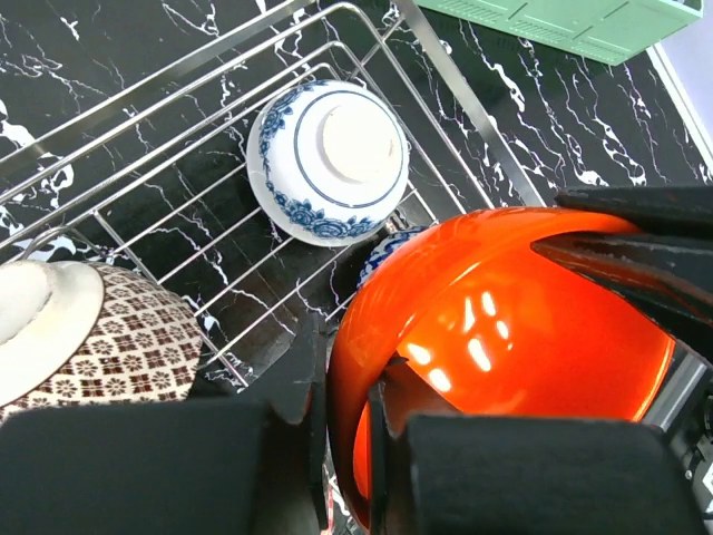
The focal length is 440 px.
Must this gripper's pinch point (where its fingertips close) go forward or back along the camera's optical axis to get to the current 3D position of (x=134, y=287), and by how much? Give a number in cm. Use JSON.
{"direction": "forward", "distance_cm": 5.0}

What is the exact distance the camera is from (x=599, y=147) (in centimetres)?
46.2

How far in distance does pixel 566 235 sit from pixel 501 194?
12.30 inches

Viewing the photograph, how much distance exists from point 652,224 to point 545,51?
16.57 inches

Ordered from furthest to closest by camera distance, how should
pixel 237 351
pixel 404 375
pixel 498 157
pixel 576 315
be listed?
pixel 237 351 → pixel 498 157 → pixel 576 315 → pixel 404 375

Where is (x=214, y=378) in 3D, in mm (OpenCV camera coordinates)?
(-101, 75, 306)

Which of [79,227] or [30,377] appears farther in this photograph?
[79,227]

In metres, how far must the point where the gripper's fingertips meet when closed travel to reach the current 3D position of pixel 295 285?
0.19

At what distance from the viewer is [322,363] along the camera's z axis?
106 mm

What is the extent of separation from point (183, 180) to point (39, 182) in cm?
8.6

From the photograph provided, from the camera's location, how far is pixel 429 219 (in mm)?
379

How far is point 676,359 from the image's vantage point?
489 millimetres

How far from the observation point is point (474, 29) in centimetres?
40.8

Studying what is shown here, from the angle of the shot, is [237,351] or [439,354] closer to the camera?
[439,354]

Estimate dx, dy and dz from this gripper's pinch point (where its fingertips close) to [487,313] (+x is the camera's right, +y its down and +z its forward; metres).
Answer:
(0.051, -0.003, 0.014)

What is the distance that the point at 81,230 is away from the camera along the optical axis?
0.922ft

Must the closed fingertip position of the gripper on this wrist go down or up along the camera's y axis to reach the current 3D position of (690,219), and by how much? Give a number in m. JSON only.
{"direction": "up", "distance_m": 0.031}

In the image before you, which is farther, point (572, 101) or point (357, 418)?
point (572, 101)

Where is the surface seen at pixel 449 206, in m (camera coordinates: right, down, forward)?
(0.081, -0.058, 0.387)

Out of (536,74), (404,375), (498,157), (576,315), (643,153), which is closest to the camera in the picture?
(404,375)

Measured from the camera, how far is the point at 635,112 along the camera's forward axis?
48.7cm

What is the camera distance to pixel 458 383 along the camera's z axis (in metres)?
0.16

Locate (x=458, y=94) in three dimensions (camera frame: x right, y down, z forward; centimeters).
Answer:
(6.2, -10.9, 26.6)

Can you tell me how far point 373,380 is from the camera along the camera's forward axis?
0.10 metres

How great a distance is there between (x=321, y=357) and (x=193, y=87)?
0.891 feet

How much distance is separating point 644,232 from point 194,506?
0.363 ft

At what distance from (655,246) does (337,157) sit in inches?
7.57
